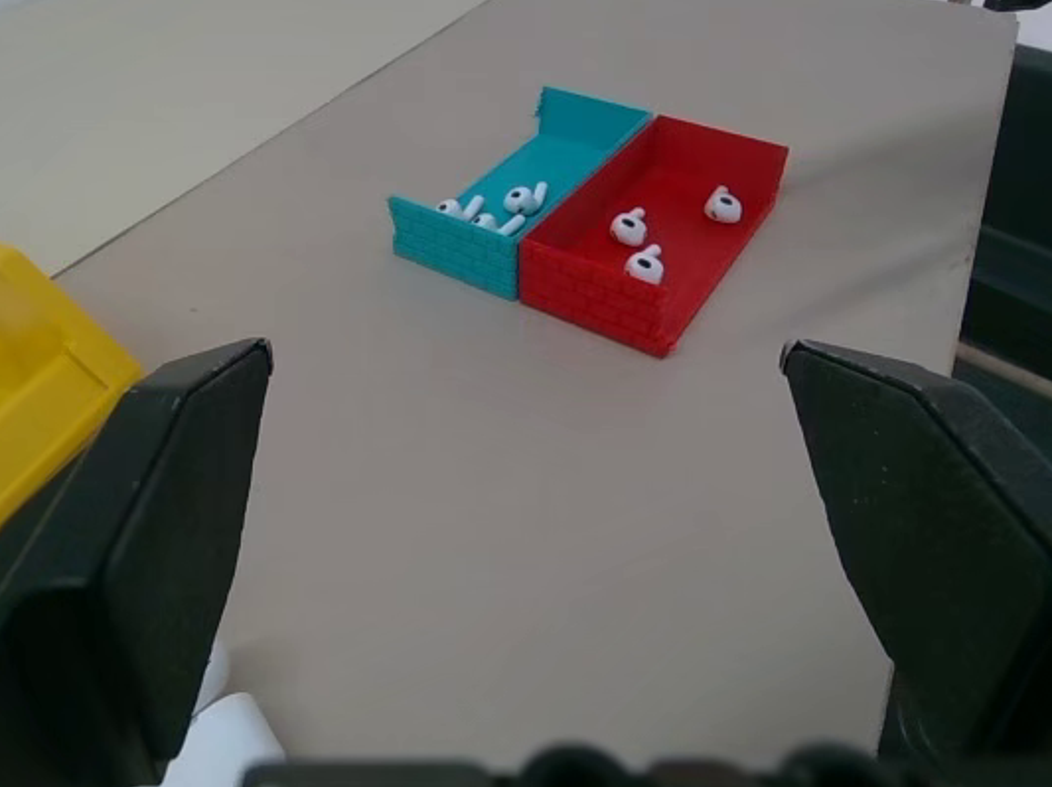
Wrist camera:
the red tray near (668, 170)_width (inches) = 3.1
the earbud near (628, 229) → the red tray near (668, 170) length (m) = 0.070
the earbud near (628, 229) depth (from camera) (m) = 0.375
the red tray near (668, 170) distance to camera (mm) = 423
